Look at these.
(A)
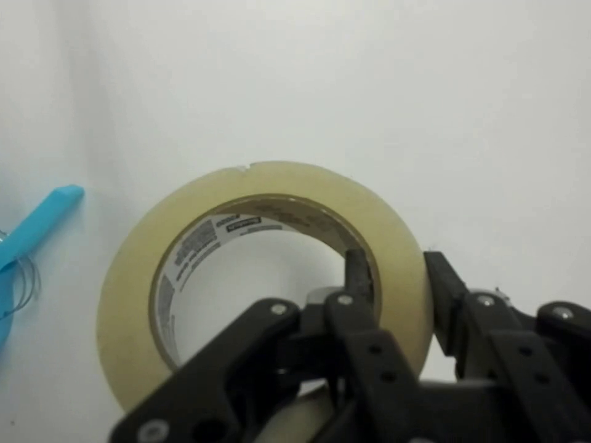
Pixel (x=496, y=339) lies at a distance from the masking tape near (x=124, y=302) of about 11 cm.
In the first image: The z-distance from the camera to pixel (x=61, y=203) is 23 cm.
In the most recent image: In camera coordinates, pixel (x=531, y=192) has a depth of 27 cm.
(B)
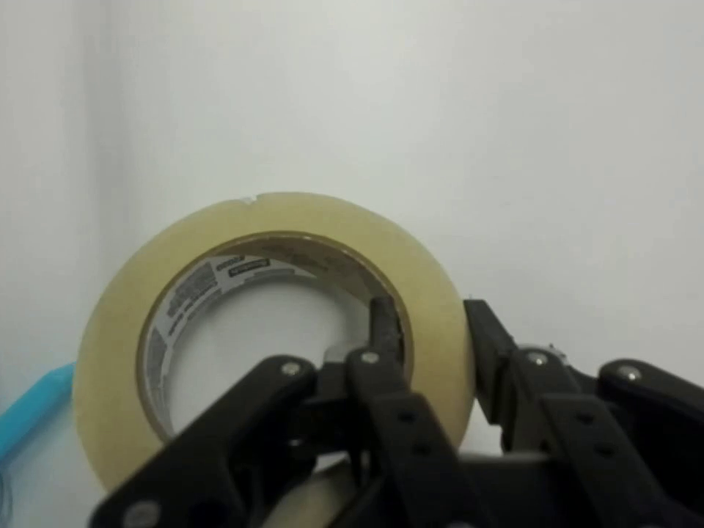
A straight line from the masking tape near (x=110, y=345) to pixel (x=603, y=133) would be 19 cm long.
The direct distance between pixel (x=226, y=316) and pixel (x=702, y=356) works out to 19 cm.
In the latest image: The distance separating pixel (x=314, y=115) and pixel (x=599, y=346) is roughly 14 cm.
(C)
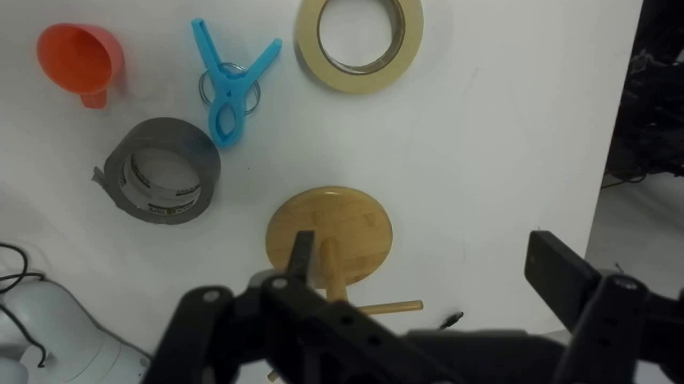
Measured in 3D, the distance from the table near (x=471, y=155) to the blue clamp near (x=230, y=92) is 28 cm.
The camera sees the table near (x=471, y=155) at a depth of 47 cm.
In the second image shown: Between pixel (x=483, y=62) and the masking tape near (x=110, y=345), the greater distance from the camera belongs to pixel (x=483, y=62).
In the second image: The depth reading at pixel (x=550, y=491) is 9 cm.
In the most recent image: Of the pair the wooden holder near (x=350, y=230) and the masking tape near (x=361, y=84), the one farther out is the wooden holder.
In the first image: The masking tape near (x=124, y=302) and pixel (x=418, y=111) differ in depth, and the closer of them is the masking tape near (x=124, y=302).
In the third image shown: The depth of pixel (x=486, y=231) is 54 cm.
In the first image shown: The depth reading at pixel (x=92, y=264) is 25 cm.
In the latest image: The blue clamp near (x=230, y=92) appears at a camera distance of 37 cm.
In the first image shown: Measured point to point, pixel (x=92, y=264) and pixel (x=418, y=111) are 20 cm apart.
